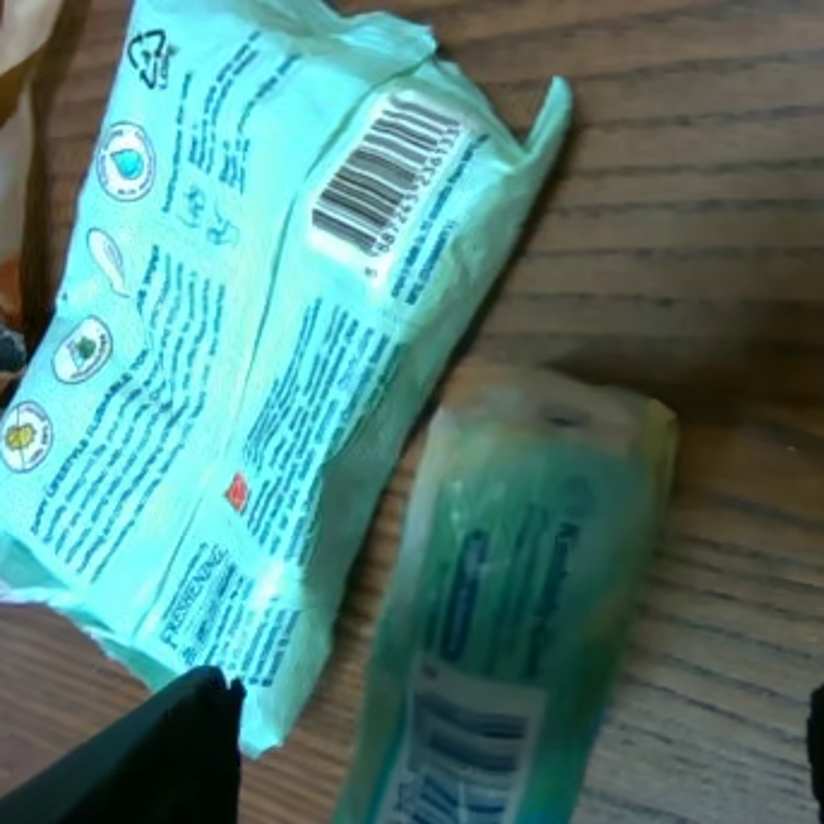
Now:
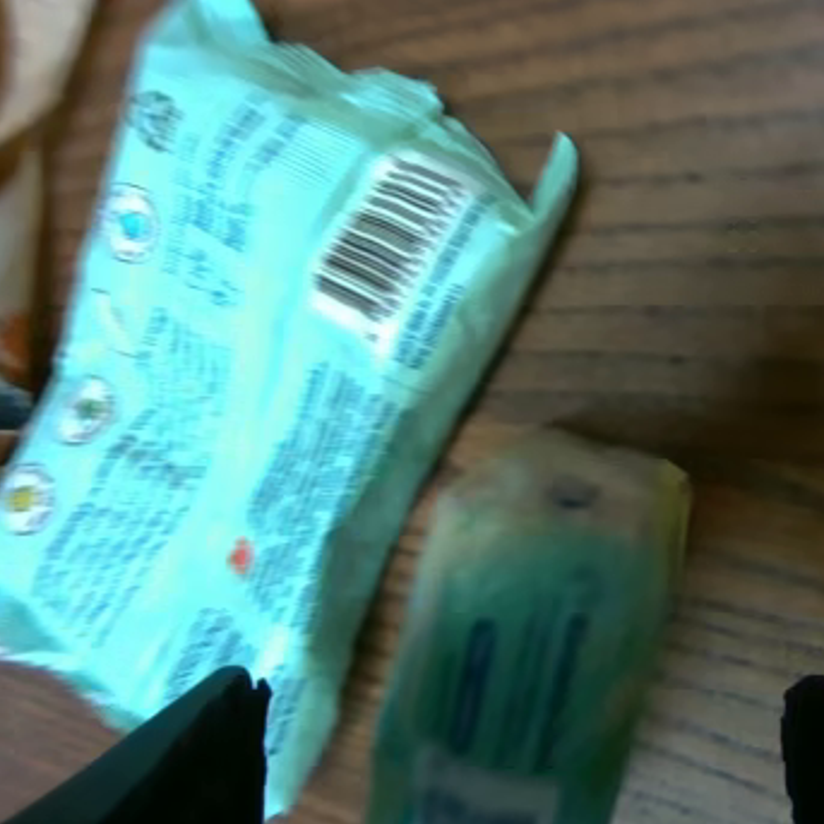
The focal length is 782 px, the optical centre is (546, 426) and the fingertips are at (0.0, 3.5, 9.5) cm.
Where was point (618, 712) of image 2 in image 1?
[606, 622]
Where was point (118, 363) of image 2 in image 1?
[114, 303]
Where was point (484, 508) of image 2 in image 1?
[478, 423]
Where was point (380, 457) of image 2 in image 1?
[374, 391]
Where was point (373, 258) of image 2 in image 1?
[369, 193]
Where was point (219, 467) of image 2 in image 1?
[215, 404]
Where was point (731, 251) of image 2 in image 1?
[720, 193]
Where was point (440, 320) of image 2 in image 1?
[434, 255]
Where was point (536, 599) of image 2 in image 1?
[528, 511]
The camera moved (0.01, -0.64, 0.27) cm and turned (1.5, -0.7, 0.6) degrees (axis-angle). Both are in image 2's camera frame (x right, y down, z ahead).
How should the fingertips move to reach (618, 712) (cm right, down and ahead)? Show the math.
In image 1: (606, 622)
Lens distortion: small
With the camera's turn undone = (606, 622) rotated by (-1.5, 0.7, -0.6) degrees = (618, 643)
Shift in y = 643 - 712 = -69 px
Pixels from centre = 643 - 426 = 217 px
Depth = (focal length * move down - pixels from centre * move ahead) / shift = (782 * (-0.64) - 217 * 0.27) / (-69) = (-500.48 - 58.59) / (-69) = -559.07 / (-69) = 8.1 cm
Right of the camera = (x - centre x) * depth / focal length = (618 - 546) * 8.1 / 782 = 0.7 cm
Down from the camera = (y - centre y) * depth / focal length = (712 - 426) * 8.1 / 782 = 3.0 cm
From the fingertips = (right, down, depth) - fingertips = (0.7, 3.0, 8.1) - (0.0, 3.5, 9.5) = (0.7, -0.5, -1.4) cm
Between the fingers? maybe
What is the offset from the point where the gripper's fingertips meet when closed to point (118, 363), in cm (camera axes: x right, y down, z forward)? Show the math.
In image 1: (114, 303)
Lens distortion: small
With the camera's turn undone = (114, 303) rotated by (-1.5, 0.7, -0.6) degrees = (127, 329)
Shift in y = 329 - 363 = -34 px
Pixels from centre = 329 - 426 = -97 px
Depth = (focal length * move down - pixels from centre * move ahead) / shift = (782 * (-0.64) - (-97) * 0.27) / (-34) = (-500.48 - (-26.19)) / (-34) = -474.29 / (-34) = 13.9 cm
Right of the camera = (x - centre x) * depth / focal length = (118 - 546) * 13.9 / 782 = -7.6 cm
Down from the camera = (y - centre y) * depth / focal length = (363 - 426) * 13.9 / 782 = -1.1 cm
From the fingertips = (right, down, depth) - fingertips = (-7.6, -1.1, 13.9) - (0.0, 3.5, 9.5) = (-7.6, -4.6, 4.4) cm
Between the fingers? no
